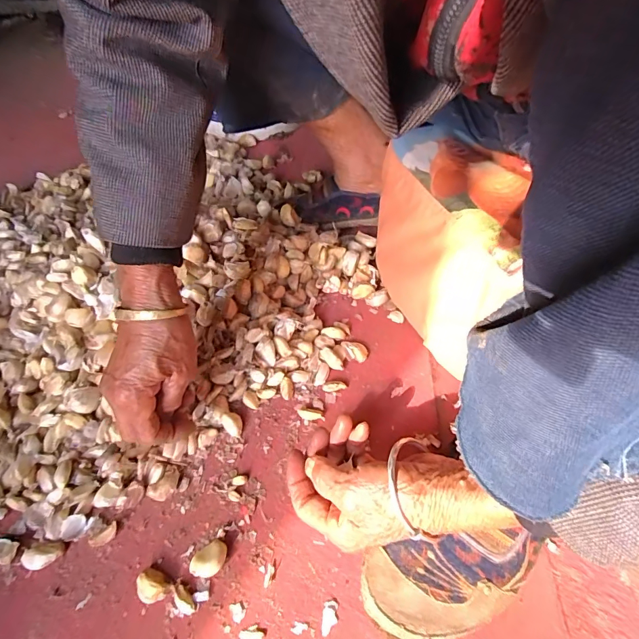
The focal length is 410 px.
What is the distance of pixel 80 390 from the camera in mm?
398

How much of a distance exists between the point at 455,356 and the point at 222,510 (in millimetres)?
254

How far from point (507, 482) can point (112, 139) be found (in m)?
0.309

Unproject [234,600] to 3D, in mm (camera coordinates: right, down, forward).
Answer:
(-63, 210, 308)

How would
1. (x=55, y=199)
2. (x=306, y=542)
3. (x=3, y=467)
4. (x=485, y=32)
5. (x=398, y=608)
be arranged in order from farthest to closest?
(x=55, y=199) > (x=3, y=467) > (x=306, y=542) > (x=398, y=608) > (x=485, y=32)

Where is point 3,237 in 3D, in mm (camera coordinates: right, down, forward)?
(-449, -117, 596)

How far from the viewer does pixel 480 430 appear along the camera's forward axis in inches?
6.71

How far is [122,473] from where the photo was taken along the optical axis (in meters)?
0.367

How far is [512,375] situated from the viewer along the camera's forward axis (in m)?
0.134

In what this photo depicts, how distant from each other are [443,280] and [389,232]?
108mm

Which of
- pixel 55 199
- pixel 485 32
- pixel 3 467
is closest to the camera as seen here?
pixel 485 32

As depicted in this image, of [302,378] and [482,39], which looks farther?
[302,378]

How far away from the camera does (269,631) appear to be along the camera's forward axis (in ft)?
0.963

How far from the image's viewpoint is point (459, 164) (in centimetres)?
38.7

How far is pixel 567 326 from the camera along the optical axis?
4.00 inches

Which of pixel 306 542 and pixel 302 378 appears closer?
pixel 306 542

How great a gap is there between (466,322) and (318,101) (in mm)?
272

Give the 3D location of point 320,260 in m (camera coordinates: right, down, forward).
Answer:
(0.001, -0.073, 0.509)

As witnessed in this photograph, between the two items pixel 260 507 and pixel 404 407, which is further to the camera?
pixel 404 407

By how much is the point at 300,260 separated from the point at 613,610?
419mm

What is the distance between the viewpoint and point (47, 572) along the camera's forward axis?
13.14 inches

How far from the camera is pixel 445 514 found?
246 millimetres

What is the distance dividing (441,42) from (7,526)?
18.93 inches
